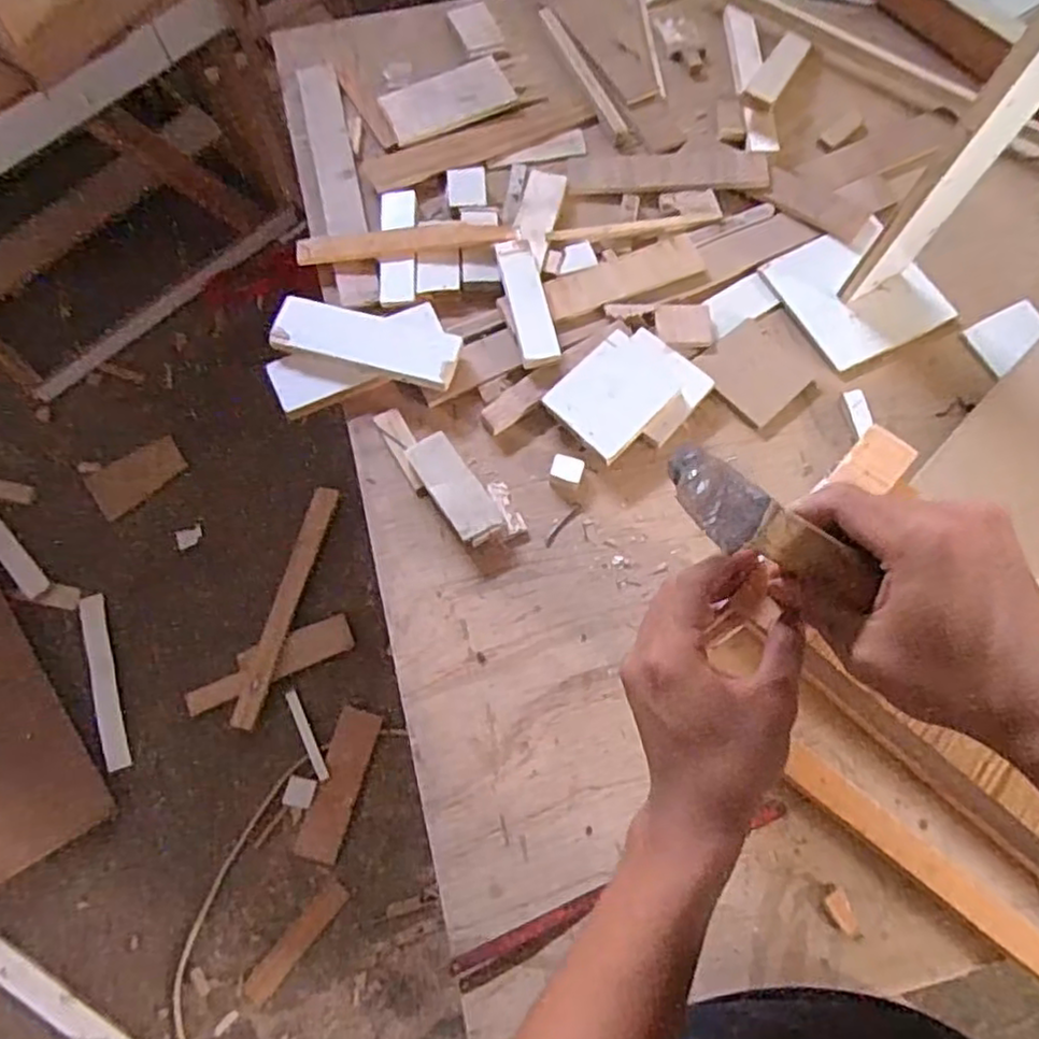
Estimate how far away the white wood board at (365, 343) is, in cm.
74.3
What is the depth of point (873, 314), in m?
0.792
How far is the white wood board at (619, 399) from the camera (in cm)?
73.2
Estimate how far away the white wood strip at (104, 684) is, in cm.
139.8
